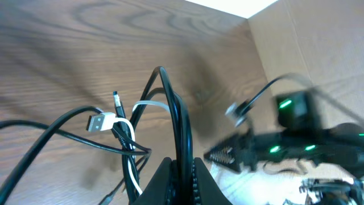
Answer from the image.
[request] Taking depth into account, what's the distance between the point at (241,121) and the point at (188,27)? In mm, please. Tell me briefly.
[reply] It comes to 342 millimetres.
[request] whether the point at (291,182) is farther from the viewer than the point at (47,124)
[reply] yes
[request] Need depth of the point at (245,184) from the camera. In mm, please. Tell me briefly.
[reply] Roughly 571 millimetres from the viewpoint.
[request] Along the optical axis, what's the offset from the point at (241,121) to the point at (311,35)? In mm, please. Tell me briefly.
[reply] Estimated 368 millimetres.
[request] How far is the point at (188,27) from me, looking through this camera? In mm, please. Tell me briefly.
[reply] Looks like 568 millimetres.
